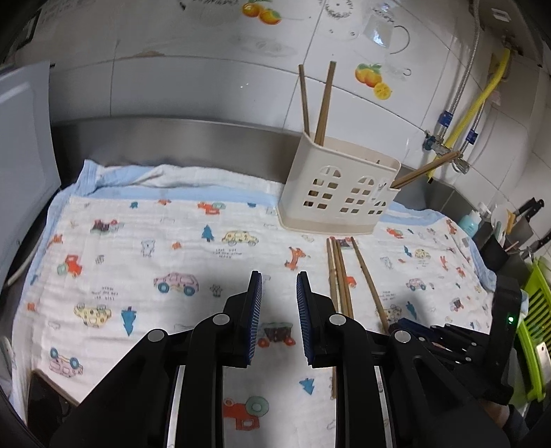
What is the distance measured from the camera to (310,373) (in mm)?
180

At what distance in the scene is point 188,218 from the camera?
300mm

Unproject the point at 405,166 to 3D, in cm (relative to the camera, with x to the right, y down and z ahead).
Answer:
(33.2, -14.8, 46.9)

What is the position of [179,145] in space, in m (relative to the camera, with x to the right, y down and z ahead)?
(-0.163, -0.133, 0.324)

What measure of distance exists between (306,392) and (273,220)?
0.254 m

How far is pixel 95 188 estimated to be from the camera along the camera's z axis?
28.0 cm

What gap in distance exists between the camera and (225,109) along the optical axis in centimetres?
32.8

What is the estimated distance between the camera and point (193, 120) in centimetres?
30.3

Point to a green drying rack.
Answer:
(538, 312)

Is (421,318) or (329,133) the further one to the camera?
(329,133)

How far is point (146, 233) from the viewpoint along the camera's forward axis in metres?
0.254

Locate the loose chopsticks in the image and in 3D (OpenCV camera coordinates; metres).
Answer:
[342, 277], at (0.093, 0.075, 0.285)

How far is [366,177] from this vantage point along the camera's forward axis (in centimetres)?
28.7

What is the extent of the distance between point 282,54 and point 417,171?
29.0 centimetres

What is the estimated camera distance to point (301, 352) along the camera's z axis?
0.646 ft

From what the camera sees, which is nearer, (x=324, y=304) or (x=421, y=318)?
(x=324, y=304)

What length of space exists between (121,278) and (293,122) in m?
0.370

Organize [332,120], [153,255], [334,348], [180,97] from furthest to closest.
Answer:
[332,120] → [180,97] → [153,255] → [334,348]

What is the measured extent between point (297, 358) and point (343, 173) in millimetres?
236

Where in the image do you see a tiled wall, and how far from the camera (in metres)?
[207,85], 0.290 metres
